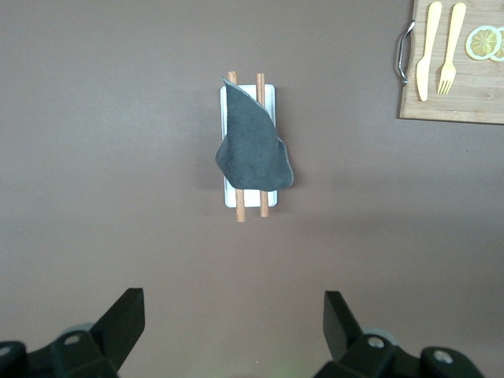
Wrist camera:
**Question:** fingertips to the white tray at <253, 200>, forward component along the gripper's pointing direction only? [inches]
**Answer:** 17.6

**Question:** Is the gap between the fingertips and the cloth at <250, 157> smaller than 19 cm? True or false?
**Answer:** False

